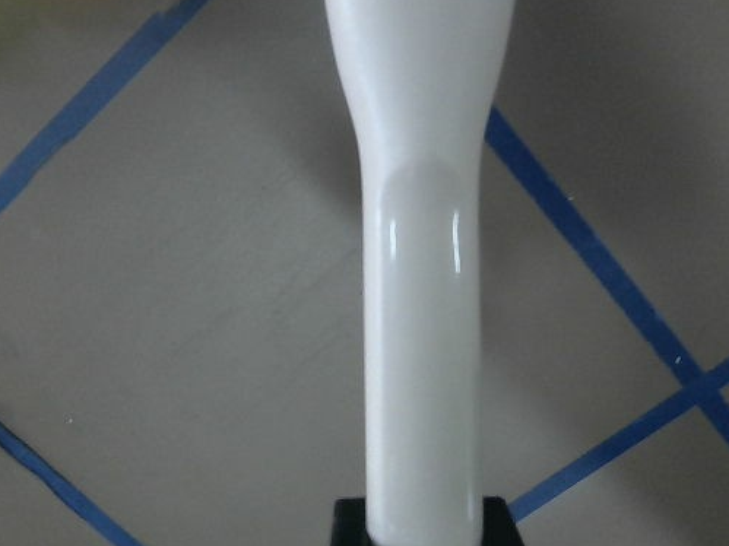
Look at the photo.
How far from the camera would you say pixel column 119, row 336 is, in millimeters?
~274 millimetres
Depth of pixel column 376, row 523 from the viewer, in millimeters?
~136 millimetres
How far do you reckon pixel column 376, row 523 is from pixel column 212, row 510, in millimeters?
~183 millimetres
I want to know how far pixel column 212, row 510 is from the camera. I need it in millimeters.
~296 millimetres
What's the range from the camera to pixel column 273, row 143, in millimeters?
~249 millimetres
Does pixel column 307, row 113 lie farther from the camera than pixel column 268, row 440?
no
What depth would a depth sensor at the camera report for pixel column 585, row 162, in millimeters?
~246 millimetres
